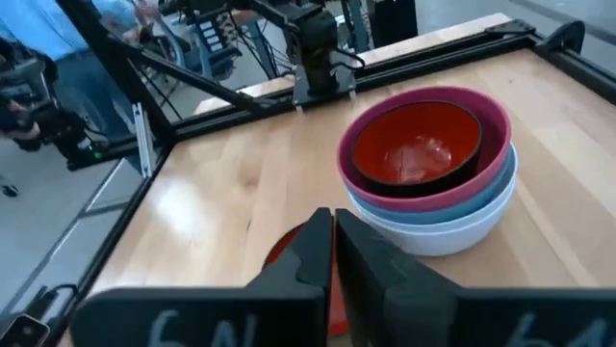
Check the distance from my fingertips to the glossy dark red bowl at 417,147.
24.7 cm.

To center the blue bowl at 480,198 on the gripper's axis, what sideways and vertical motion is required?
12.3 cm to the right, 4.6 cm down.

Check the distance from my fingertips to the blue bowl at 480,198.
17.8 cm.

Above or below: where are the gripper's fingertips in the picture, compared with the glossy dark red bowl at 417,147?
Below.

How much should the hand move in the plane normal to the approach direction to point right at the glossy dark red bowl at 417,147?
10.6 cm to the right, 3.6 cm down.

